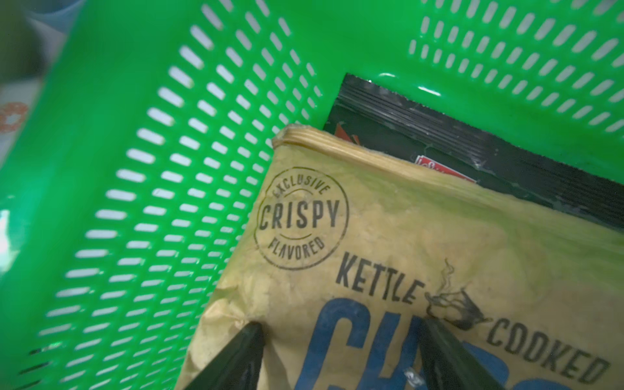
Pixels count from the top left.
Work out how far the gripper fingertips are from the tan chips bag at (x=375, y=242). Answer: 3.9 centimeters
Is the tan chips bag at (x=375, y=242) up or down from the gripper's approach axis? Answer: up
